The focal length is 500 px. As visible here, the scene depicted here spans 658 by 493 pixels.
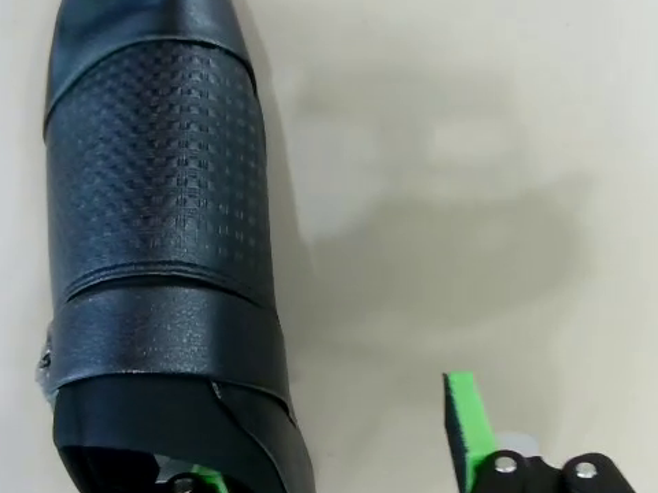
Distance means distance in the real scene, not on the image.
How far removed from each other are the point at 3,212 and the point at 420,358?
0.646ft

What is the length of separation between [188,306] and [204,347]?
0.036 feet

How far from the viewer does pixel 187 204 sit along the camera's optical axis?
128 millimetres

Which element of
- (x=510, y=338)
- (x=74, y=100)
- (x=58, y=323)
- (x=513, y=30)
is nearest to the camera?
(x=58, y=323)

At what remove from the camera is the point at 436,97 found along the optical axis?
0.183 metres

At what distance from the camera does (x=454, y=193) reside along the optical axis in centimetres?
19.0

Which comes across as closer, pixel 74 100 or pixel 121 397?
pixel 121 397

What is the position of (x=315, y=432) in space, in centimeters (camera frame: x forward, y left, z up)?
(21.2, 0.6, -8.3)

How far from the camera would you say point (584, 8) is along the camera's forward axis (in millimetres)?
174

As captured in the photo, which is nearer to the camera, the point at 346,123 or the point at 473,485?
the point at 473,485

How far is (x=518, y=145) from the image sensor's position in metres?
0.186

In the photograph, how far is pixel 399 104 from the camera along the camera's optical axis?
7.23 inches

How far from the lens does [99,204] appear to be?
12.8 cm

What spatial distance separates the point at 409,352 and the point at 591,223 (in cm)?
9.6

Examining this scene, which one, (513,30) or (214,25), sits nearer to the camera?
(214,25)

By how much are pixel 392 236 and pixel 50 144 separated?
0.432 feet

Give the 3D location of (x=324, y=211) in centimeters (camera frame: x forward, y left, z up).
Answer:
(19.2, 0.2, 1.4)

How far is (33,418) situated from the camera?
0.698 ft

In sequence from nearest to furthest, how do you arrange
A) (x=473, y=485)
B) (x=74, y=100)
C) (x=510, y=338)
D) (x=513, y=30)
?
(x=473, y=485) → (x=74, y=100) → (x=513, y=30) → (x=510, y=338)

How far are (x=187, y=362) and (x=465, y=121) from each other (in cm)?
13.6

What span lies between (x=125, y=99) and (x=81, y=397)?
0.281ft

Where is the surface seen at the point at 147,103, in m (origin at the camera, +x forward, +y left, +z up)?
(0.135, 0.053, 0.042)

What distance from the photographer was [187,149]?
0.132 metres
